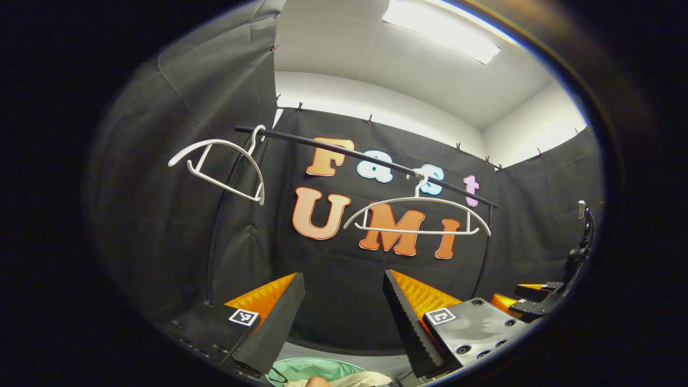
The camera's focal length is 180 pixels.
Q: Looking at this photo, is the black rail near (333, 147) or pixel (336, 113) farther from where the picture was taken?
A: I think pixel (336, 113).
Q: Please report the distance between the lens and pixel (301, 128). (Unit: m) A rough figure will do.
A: About 1.12 metres from the camera.
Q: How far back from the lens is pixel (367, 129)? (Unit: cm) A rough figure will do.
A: Roughly 117 centimetres.
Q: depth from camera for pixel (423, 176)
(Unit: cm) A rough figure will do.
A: 42 centimetres from the camera.
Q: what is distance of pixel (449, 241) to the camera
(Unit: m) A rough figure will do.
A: 0.89 metres from the camera.
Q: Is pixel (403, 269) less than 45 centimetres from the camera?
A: No.
